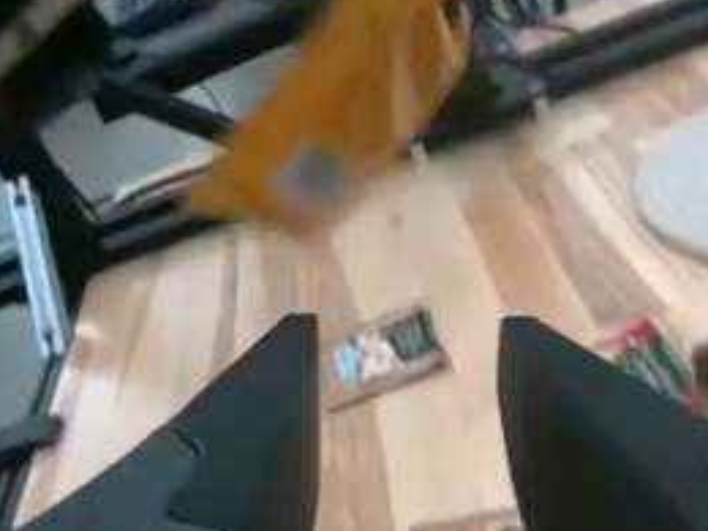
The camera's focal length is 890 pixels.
Q1. I'm trying to figure out how much farther back the spot at (654, 164) is than the spot at (268, 445). Any idea? In m, please. Answer in JSON.
A1. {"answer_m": 0.516}

Q2. Is it the case that the spot at (202, 83) lies farther from the camera than the spot at (99, 23)? Answer in JSON.
A2. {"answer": true}

Q3. Is the spot at (12, 257) less than 0.4 m out from the lens? Answer in JSON.
A3. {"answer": false}

Q4. the depth at the spot at (240, 249)? In m, please. Answer in JSON.
A4. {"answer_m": 0.716}

Q5. Determine the distance from the spot at (12, 257) to the spot at (99, 23). In m, please. Answer in JSON.
A5. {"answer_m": 0.640}

Q6. Quick check: how far is the spot at (654, 164) from the spot at (447, 290)? In m, please. Answer in JSON.
A6. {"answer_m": 0.163}

Q7. camera to the spot at (447, 290) distance pls
In m, please. Answer in JSON.
A7. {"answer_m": 0.570}

